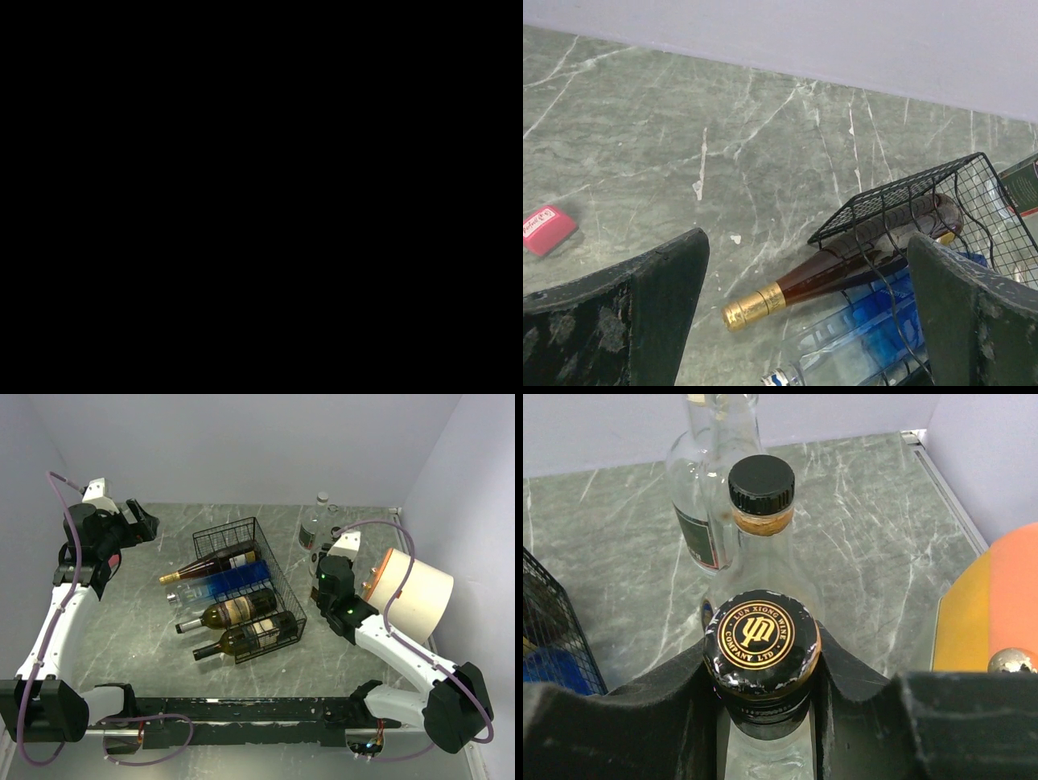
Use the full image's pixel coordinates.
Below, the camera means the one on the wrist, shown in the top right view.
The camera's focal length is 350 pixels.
Project the fingertip-to-small pink rounded block seen at (545,229) vector onto the approach axis: how long is it?
[A] 2 centimeters
[B] 6 centimeters
[C] 9 centimeters
[D] 4 centimeters
Answer: [C]
The gripper needs to line up with the small pink rounded block seen at (545,229); what side-to-side move does that take?
[A] left: 25 centimeters
[B] right: 25 centimeters
Answer: [A]
